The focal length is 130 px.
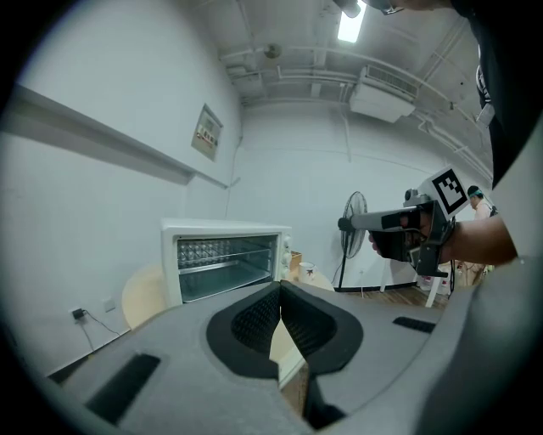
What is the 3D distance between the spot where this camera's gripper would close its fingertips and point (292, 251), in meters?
0.794

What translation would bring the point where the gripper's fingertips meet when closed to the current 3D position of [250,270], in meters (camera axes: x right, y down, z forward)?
(-0.110, 0.163, 0.385)

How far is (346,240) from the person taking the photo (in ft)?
4.706

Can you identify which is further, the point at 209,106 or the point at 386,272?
the point at 386,272

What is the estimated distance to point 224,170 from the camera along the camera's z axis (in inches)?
66.31

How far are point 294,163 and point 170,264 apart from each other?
1.919 meters

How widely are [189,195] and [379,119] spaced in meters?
3.210

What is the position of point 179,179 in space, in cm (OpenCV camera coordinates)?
(-98.0, -38.5, 110.2)

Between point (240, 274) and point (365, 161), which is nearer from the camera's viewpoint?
point (240, 274)

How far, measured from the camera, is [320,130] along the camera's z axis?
5.799 feet

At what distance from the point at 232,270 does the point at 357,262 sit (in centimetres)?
187.9

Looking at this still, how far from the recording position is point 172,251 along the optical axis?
205mm

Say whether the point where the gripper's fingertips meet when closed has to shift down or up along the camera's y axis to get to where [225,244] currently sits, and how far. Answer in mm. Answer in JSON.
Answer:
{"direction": "down", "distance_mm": 68}

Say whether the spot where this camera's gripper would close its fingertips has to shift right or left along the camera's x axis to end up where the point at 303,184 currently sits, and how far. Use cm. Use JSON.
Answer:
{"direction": "right", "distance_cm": 39.0}

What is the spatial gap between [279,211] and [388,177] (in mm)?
1823

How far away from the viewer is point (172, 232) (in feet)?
0.664

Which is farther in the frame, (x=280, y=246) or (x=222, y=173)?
(x=222, y=173)

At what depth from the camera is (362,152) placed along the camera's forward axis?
1.669 meters

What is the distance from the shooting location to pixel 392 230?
150mm

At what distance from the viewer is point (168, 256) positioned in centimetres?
19.8

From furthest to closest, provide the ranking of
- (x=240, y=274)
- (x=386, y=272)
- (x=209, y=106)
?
(x=386, y=272) > (x=209, y=106) > (x=240, y=274)

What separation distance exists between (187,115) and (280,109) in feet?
5.363

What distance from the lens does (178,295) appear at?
0.209 meters

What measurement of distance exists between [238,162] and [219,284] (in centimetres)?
195.4

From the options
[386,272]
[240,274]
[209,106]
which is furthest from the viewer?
[386,272]

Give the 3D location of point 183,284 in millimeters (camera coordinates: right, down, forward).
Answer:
(-284, 206, 321)

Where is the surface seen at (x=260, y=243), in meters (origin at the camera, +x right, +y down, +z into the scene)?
(-0.057, 0.099, 0.480)
